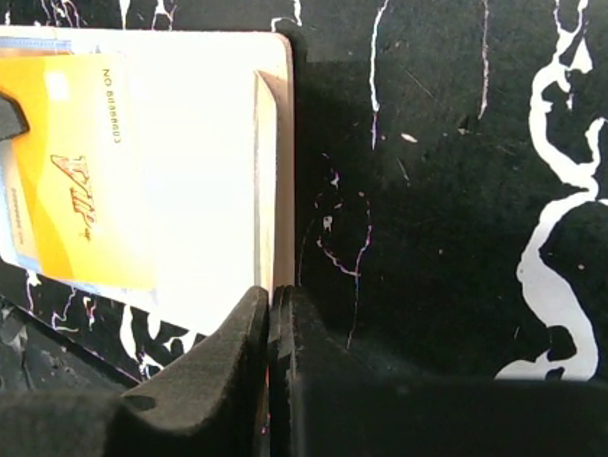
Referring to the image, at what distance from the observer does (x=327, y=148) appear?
0.527 feet

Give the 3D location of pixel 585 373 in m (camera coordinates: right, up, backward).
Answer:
(0.070, -0.036, -0.141)

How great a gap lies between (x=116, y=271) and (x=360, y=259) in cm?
9.9

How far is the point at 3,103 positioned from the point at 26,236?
61 mm

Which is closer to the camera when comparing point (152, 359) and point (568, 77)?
point (568, 77)

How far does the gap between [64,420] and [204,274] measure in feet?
0.54

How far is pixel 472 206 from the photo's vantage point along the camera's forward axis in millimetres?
144

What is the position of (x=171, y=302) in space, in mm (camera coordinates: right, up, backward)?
(-50, -28, -212)

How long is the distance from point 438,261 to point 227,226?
0.223 ft

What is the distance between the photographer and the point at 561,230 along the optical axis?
13.4cm

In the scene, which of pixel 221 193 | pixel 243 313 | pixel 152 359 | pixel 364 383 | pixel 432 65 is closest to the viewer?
pixel 364 383

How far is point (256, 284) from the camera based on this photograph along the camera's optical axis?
184mm

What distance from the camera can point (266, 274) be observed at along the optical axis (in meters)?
0.17

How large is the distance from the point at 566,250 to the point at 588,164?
2.1 cm

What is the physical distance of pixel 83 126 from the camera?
195 millimetres

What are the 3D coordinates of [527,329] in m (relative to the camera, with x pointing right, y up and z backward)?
(0.057, -0.026, -0.145)

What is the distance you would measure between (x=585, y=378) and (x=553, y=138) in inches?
2.39

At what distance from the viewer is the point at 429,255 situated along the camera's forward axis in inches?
6.05

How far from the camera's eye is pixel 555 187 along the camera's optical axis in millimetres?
132

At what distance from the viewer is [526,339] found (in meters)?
0.15

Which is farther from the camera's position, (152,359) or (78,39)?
(152,359)

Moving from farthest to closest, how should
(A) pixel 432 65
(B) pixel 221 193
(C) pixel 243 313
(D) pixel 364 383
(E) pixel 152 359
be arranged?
1. (E) pixel 152 359
2. (B) pixel 221 193
3. (A) pixel 432 65
4. (C) pixel 243 313
5. (D) pixel 364 383
